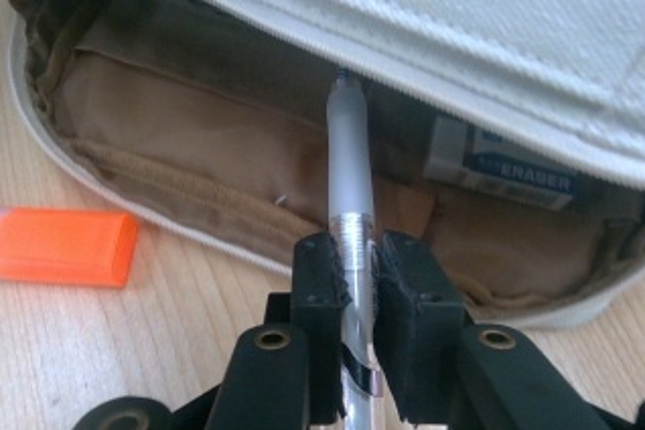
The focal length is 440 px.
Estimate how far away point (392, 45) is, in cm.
9.0
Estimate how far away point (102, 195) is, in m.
0.16
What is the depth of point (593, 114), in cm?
8.1
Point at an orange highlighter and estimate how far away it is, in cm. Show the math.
Position in the image: (15, 244)
Endpoints: (10, 279), (13, 210)
Apparent span = √((13 − 10)² + (279 − 210)²) = 69 px
True span ≈ 2.2 cm
Distance from the camera = focal length × true span ÷ apparent span = 440 × 2.2 ÷ 69 = 14.0 cm
